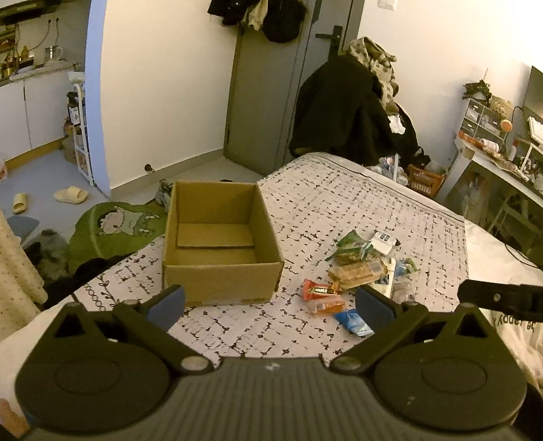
Input: Estimate depth: the green cushion @ column 116, row 229. [millimetres] Leave out the unit.
Output: 1062
Input: Could you tell me how far apart the red packet @ column 318, row 289 and the blue packet @ column 353, row 322 really are, in millimetres? Leave out the unit.
Output: 78
Input: Estimate the camera's range to the red packet @ column 318, row 289. [millimetres] Leave out the unit.
Output: 394
Input: For the orange packet @ column 327, row 306 and the patterned bed cover @ column 344, row 194, whose distance to the camera is larger?
Output: patterned bed cover
Input: Tell me how far into the scene the blue packet @ column 353, row 322 sits, measured from the camera. [millimetres] Leave out the unit.
Output: 342
Input: I'm trying to tell which is farther from the camera, point column 162, row 244 or point column 364, row 205.
Output: point column 364, row 205
